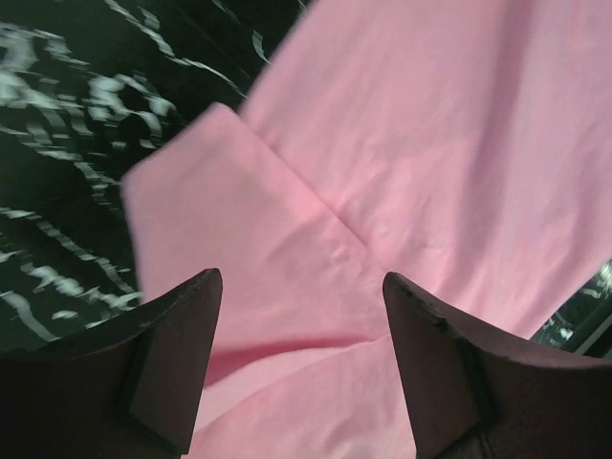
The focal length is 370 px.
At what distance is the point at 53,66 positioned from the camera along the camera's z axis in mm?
205

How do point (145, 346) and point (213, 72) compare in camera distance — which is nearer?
point (145, 346)

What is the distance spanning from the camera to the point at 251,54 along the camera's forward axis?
0.222 meters

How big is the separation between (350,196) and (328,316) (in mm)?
86

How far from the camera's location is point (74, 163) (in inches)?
8.61

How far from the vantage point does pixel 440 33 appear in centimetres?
23.3

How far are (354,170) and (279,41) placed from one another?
91mm

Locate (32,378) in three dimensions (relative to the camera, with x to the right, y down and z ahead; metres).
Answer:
(-0.036, 0.019, 0.048)

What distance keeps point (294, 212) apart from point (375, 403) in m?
0.154

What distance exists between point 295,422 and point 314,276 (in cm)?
11.0

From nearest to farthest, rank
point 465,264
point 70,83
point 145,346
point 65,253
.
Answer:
point 145,346, point 70,83, point 65,253, point 465,264

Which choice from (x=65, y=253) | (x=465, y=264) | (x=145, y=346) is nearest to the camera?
(x=145, y=346)

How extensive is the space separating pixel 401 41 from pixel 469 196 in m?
0.111

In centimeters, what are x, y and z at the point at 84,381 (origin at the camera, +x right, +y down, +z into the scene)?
(-3.6, 2.4, 5.9)

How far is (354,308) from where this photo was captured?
26.4cm

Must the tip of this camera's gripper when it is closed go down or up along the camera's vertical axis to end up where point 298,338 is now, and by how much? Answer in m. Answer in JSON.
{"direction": "down", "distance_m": 0.055}

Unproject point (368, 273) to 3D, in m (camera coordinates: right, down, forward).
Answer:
(0.042, 0.028, 0.259)

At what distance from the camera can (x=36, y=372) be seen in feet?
0.161

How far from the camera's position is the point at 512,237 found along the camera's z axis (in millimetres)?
271

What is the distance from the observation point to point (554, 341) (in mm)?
318

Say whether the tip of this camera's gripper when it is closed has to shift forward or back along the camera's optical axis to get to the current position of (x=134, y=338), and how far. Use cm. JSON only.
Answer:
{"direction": "back", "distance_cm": 7.1}

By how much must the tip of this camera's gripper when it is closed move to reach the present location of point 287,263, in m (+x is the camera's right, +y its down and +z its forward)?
(-0.012, 0.001, 0.104)

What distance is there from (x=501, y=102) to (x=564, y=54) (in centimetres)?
5.8

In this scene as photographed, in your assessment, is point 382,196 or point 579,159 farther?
point 579,159

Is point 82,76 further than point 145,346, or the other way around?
point 82,76

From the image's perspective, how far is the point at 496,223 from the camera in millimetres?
261

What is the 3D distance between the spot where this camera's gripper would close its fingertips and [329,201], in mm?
106
